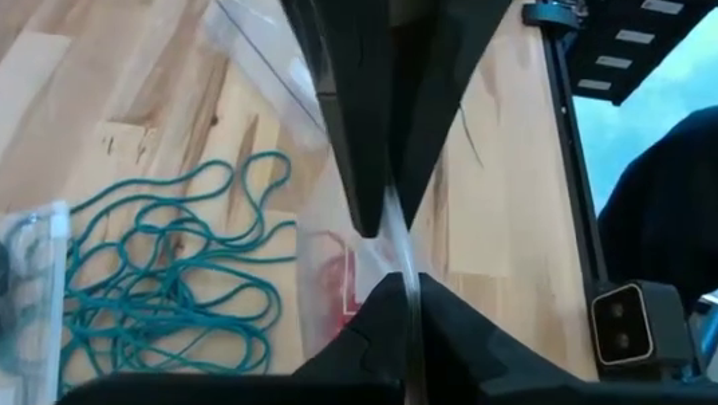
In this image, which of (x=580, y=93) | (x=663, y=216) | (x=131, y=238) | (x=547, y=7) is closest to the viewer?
(x=131, y=238)

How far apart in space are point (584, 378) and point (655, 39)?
0.472m

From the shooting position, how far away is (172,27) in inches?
14.84

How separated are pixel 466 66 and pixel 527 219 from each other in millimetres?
249

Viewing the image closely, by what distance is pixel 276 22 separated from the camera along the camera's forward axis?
394 millimetres

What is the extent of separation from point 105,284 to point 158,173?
0.275 ft

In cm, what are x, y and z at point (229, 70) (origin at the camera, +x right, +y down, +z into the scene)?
(-10.6, -10.8, 36.0)

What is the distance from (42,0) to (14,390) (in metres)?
0.321

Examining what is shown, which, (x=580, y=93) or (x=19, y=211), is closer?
(x=19, y=211)

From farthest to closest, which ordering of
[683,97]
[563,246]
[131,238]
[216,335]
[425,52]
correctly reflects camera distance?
[683,97] > [563,246] > [131,238] > [216,335] > [425,52]

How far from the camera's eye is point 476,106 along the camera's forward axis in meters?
0.369

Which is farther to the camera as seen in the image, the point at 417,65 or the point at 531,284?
the point at 531,284

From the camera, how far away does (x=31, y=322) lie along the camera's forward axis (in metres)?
0.244

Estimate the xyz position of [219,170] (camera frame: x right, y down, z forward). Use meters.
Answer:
(-0.100, -0.022, 0.312)

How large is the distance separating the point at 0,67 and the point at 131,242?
19.0cm

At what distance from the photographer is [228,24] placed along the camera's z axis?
0.385 metres

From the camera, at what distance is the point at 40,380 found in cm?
22.9

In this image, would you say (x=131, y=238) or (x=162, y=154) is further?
(x=162, y=154)

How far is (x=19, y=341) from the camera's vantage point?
0.783 feet

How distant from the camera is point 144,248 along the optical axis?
277 mm

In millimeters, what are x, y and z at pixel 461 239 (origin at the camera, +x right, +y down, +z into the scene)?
(73, 26, 306)

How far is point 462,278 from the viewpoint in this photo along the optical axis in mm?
291

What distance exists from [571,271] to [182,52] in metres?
0.348
